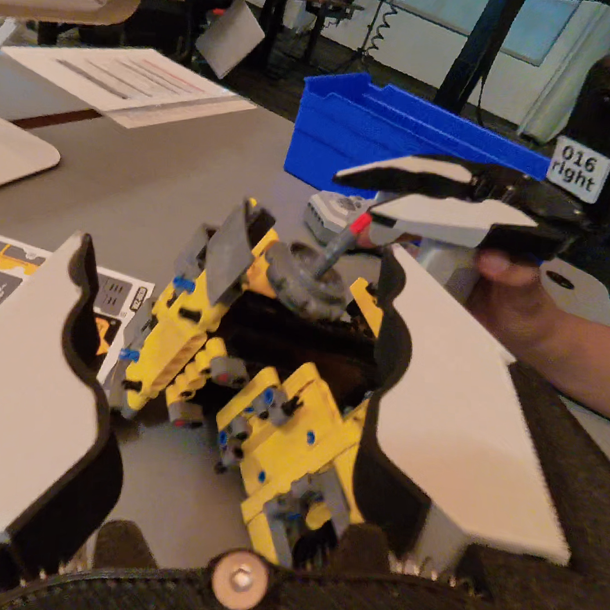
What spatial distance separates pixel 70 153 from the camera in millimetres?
388

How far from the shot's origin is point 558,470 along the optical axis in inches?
2.95

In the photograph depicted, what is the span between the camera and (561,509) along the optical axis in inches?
2.74

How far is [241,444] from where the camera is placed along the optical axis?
0.198 meters

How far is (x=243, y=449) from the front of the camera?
203 millimetres

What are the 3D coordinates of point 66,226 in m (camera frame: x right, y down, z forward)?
(-0.174, -0.057, 0.314)

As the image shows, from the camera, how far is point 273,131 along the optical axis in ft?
2.115

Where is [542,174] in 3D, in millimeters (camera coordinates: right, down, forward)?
(283, -164, 612)

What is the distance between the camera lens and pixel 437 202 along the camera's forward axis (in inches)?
10.19

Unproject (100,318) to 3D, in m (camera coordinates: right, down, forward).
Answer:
(-0.123, 0.007, 0.263)

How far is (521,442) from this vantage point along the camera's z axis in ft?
0.257

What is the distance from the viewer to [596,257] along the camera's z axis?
3399 millimetres
